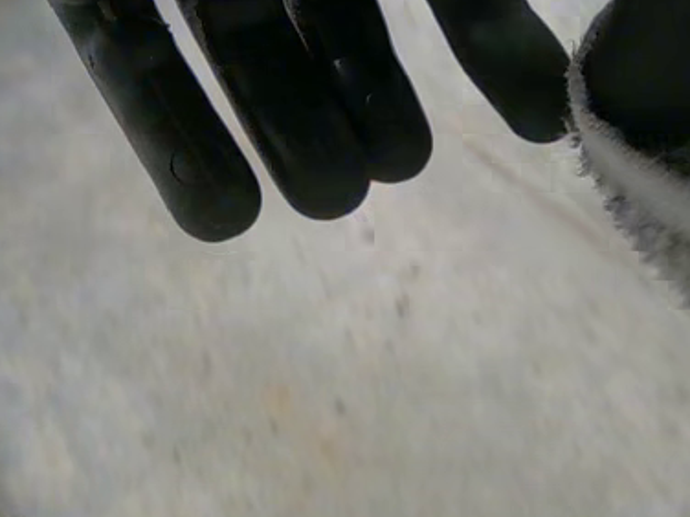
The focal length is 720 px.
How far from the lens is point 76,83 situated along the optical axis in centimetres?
92.6

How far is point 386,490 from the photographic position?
594 mm

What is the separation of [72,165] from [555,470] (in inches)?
24.97

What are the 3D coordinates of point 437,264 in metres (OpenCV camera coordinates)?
(0.087, 0.006, 0.670)

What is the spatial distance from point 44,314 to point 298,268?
0.279m

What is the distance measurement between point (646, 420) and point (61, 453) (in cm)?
52.6

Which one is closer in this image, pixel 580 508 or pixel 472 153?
pixel 580 508

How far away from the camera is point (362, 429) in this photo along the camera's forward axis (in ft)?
2.044

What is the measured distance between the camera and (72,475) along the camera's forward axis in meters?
0.691

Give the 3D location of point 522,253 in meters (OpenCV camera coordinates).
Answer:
(0.162, -0.004, 0.648)

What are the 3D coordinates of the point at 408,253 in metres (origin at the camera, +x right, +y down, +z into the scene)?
(0.061, -0.005, 0.685)

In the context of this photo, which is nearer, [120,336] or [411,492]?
[411,492]

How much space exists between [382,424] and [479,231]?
199 millimetres

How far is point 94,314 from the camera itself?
764mm

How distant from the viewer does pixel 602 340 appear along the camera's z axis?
0.591m

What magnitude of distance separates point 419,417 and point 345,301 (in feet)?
0.436

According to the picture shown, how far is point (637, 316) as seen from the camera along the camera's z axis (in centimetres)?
59.0

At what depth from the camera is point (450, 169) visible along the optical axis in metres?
0.713

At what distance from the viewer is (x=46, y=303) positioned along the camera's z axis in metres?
0.788

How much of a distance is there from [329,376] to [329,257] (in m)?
0.121

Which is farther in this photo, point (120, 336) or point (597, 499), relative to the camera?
point (120, 336)
